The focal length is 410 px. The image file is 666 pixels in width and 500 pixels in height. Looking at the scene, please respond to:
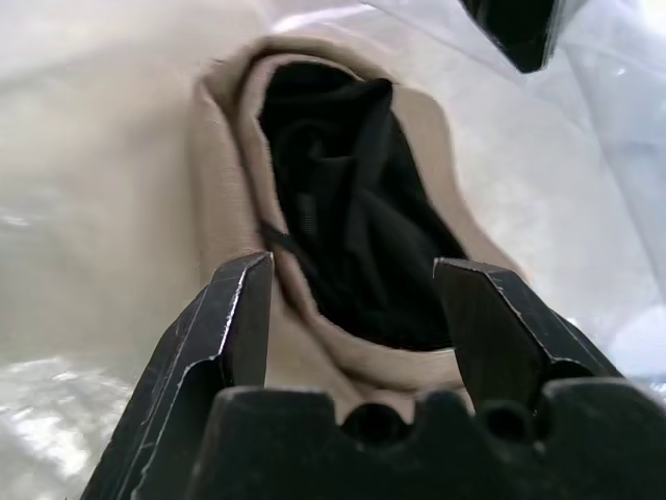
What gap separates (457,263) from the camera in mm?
98

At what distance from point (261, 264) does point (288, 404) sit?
38mm

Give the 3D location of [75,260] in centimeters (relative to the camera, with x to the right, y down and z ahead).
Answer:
(-9.0, 0.4, 14.6)

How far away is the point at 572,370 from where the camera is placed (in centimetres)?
6.2

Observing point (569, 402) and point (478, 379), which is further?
point (478, 379)

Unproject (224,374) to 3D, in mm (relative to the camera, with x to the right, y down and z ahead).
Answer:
(-16, 19, 62)

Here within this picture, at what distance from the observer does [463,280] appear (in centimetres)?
9.0

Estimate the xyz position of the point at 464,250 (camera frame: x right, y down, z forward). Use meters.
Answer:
(0.076, 0.001, 0.226)

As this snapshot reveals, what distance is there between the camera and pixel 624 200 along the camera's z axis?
0.327 meters

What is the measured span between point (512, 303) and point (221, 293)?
0.169 feet

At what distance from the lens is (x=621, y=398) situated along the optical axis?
58mm

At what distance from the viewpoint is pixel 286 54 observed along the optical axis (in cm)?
19.1

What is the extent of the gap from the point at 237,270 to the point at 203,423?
30mm

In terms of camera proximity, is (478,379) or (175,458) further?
(478,379)

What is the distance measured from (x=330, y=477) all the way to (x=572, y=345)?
0.043 meters

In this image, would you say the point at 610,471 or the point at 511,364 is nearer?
the point at 610,471

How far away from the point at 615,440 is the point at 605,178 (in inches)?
13.26

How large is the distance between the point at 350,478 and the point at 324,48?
20.0 cm

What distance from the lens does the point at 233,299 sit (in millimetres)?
72

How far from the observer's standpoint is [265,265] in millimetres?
94

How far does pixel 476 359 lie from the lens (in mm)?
84
